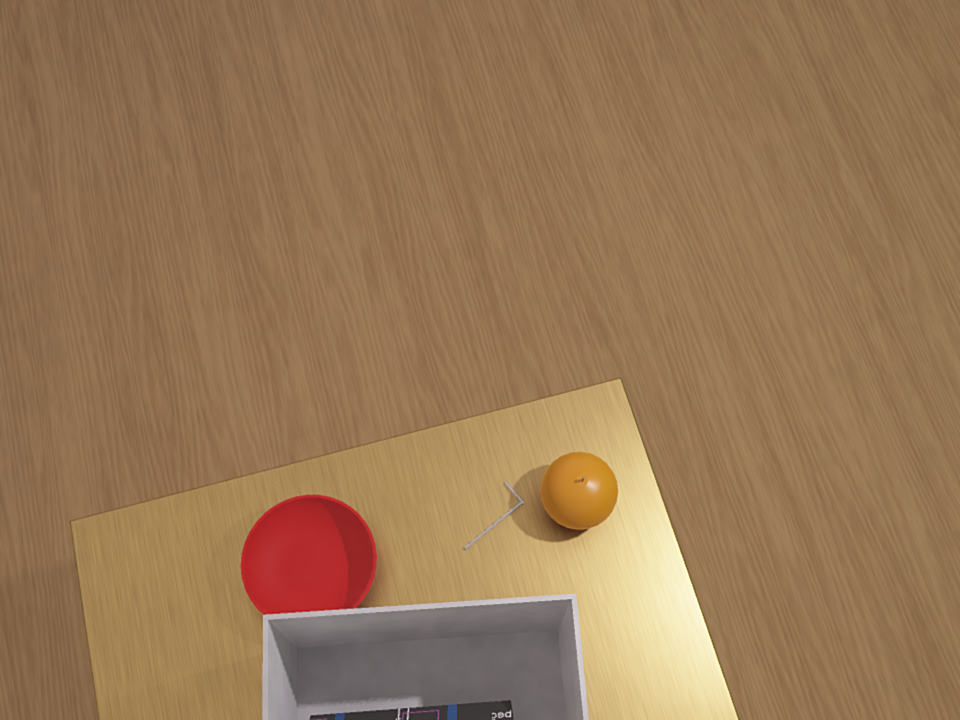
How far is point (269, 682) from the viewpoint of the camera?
932 millimetres

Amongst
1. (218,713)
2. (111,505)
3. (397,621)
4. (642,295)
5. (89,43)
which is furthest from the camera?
(89,43)

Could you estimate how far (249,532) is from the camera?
110.8cm

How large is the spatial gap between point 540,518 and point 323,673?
0.850 feet

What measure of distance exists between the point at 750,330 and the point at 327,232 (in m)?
0.864

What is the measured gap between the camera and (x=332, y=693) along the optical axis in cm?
108.2

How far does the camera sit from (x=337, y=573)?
112.4 centimetres

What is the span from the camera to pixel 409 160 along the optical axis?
2375mm

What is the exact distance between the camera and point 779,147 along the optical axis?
2.392 metres

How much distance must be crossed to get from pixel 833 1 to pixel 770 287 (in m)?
0.732

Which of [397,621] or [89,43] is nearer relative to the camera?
[397,621]

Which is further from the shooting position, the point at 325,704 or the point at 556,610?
the point at 325,704

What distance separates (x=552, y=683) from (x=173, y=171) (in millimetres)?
1615

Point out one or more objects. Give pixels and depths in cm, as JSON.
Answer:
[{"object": "bowl", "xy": [308, 557], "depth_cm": 112.9}]

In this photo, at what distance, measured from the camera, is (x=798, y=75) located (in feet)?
8.071

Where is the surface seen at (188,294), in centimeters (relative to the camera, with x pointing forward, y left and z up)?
(225.8, 57.6, 12.9)

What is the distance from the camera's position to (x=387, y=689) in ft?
3.555

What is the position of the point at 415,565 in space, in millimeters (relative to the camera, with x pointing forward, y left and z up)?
(1131, 64, -203)
